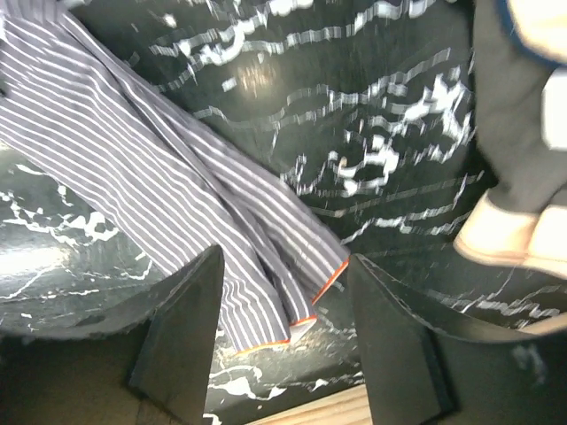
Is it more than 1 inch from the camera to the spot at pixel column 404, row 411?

Yes

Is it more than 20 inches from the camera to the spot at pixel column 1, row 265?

No

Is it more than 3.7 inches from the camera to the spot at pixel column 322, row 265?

Yes

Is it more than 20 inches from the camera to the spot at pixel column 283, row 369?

No

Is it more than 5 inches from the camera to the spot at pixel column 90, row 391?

No

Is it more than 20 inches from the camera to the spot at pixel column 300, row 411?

No

